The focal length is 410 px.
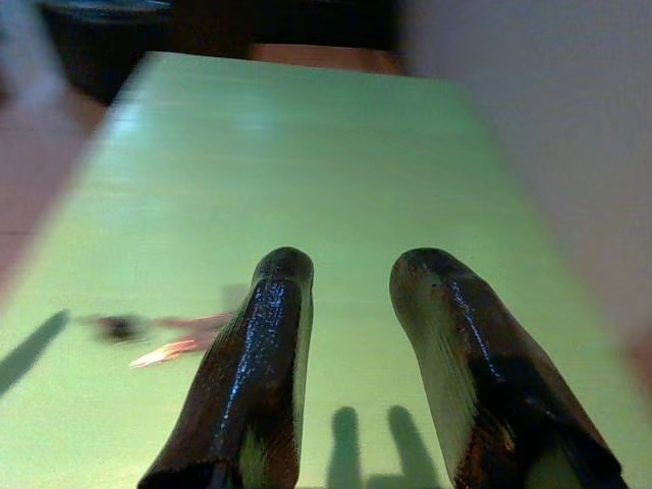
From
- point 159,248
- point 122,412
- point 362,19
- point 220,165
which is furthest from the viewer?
point 362,19

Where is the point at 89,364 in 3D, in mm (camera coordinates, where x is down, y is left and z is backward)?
(80, 153, -267)

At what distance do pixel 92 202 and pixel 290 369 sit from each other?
0.382 m

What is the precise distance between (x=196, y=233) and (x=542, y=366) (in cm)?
33.1

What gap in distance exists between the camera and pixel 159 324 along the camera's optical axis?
11.48 inches

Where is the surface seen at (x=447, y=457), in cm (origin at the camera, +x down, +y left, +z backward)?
(4.0, -2.3, -7.5)

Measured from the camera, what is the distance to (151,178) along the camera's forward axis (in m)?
0.408

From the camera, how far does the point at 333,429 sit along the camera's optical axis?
251 millimetres

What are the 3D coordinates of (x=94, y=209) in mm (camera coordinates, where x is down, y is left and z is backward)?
(-29, 208, -370)

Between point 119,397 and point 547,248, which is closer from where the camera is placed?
point 119,397

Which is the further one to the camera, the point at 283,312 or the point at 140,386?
the point at 140,386

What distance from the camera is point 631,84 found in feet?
1.065

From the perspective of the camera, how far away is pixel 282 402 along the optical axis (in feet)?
0.197

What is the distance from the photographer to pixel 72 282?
0.311 meters

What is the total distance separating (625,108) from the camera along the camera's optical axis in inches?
12.99

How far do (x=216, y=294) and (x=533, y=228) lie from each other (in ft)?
1.009

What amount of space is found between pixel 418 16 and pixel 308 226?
693 mm

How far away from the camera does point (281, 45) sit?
0.927m

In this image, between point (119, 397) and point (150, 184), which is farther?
point (150, 184)

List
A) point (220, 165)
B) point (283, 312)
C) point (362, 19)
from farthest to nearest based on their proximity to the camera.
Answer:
point (362, 19), point (220, 165), point (283, 312)

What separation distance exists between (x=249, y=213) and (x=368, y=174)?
0.140m

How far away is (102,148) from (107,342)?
248mm

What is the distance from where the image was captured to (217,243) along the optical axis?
1.153 feet
